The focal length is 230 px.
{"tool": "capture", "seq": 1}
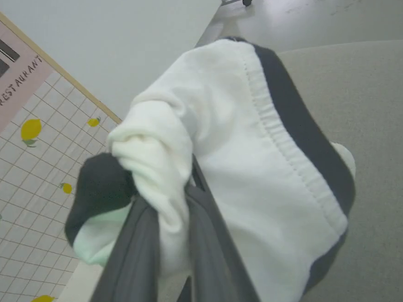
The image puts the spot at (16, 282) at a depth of sixty-three centimetres.
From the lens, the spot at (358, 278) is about thirty centimetres away.
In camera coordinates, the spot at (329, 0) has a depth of one hundred twenty-two centimetres.
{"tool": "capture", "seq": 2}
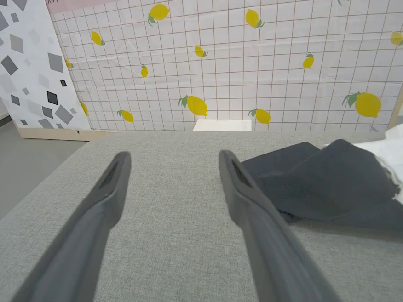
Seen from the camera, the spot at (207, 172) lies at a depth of thirty-two centimetres.
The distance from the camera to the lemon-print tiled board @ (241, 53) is eighty-two centimetres.
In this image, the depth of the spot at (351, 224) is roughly twenty-three centimetres.
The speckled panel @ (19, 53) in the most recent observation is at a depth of ninety-three centimetres.
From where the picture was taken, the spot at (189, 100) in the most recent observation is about ninety-five centimetres away.
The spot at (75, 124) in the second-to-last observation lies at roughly sixty-nine centimetres from the camera.
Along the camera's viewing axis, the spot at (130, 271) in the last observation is twenty centimetres out.
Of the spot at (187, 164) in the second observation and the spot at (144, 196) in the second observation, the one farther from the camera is the spot at (187, 164) in the second observation.
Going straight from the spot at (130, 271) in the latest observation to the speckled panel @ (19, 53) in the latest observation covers one hundred twenty-four centimetres.
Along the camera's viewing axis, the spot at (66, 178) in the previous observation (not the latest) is seventy centimetres out.
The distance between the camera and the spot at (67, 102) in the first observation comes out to sixty-six centimetres.
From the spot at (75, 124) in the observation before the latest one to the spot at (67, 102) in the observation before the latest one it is eight centimetres.
